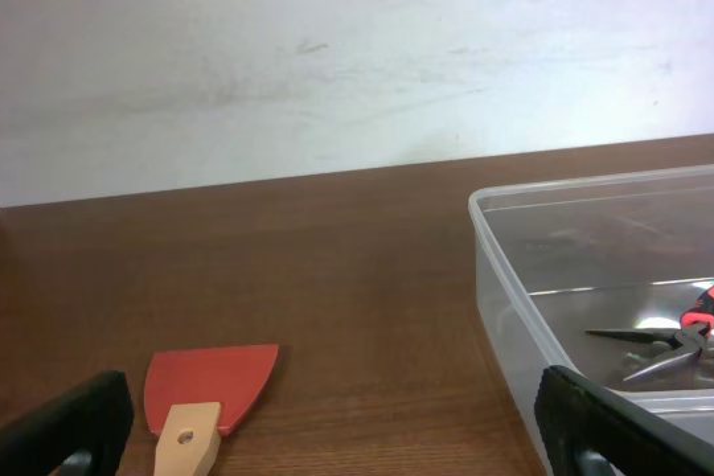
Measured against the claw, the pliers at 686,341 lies right.
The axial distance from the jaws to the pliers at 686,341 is 15.2 centimeters.
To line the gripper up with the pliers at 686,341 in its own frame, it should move 23.1 centimeters right and 11.2 centimeters down.
